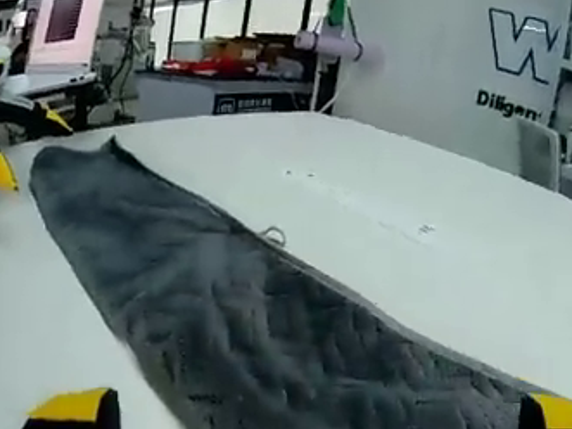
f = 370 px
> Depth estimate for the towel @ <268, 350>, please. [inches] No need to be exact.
8
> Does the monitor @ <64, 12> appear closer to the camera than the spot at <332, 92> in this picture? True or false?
true
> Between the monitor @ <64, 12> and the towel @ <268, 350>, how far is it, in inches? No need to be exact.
34
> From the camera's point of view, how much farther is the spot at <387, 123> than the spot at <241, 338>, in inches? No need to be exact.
95
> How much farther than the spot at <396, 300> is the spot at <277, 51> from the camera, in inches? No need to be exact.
89
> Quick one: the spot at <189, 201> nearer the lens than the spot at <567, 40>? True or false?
true
